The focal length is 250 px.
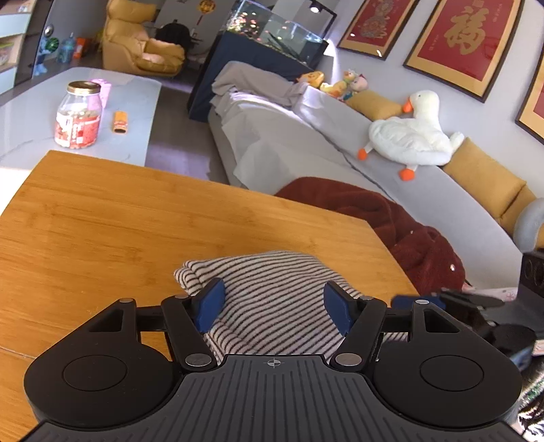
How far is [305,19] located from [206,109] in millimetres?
1980

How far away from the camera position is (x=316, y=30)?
2248mm

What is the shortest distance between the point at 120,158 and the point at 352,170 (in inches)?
41.72

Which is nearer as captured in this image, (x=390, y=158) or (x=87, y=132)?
(x=87, y=132)

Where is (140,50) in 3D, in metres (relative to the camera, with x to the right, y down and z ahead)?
(-1.025, -1.352, 1.427)

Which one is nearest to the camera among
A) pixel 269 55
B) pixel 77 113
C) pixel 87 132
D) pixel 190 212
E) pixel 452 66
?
pixel 190 212

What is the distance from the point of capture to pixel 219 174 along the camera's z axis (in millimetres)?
1533

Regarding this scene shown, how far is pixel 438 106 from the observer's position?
114.2 cm

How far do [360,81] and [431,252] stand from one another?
1.653 meters

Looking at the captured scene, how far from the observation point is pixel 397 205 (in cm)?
77.1

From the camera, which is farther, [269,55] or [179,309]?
[269,55]

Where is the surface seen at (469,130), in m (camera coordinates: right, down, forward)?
(1.071, -0.513, 1.008)

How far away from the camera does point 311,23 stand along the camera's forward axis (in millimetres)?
2353

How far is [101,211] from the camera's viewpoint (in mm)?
218

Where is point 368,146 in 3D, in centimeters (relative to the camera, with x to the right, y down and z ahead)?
(52.7, -43.2, 128.7)

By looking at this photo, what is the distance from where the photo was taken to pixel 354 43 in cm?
178.2

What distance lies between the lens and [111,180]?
260mm

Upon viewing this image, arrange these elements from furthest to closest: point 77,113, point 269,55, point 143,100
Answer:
1. point 269,55
2. point 143,100
3. point 77,113

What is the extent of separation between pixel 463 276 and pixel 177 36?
148.74 inches

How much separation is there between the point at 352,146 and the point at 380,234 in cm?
98.0

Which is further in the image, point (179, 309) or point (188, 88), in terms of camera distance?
point (188, 88)

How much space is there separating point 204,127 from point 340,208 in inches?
70.70

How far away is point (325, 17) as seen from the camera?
2118 millimetres
